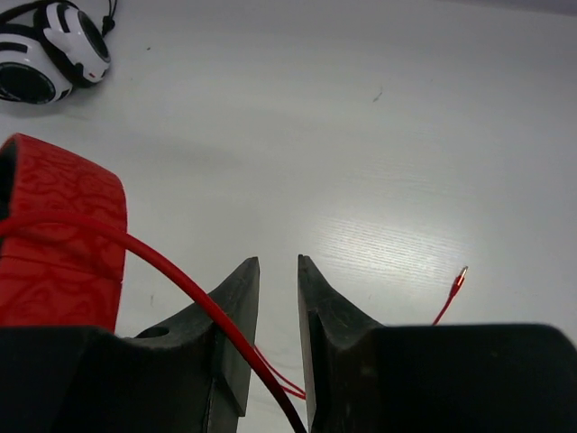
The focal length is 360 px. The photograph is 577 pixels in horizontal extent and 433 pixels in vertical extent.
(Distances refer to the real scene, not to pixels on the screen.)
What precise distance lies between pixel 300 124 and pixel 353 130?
0.231 ft

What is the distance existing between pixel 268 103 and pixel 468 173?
0.275 meters

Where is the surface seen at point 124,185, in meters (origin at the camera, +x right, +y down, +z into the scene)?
(-0.214, -0.043, 0.458)

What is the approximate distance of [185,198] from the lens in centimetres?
44.8

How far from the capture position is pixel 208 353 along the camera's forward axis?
0.234 ft

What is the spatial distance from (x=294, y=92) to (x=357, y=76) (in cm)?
9.1

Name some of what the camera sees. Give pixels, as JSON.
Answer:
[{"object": "thin red cable", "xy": [180, 275]}]

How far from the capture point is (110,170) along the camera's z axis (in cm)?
46.6

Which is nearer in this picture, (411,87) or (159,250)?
(159,250)

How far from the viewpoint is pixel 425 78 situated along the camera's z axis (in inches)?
19.13

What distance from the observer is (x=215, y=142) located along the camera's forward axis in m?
0.471

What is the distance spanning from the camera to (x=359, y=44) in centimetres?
51.0

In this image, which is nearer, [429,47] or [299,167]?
[299,167]

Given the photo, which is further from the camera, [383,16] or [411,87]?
[383,16]

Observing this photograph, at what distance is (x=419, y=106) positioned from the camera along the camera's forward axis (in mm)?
473

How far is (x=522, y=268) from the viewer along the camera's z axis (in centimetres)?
40.0

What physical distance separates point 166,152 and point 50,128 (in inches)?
6.92

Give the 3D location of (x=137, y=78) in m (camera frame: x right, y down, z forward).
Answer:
(-0.220, -0.202, 0.509)
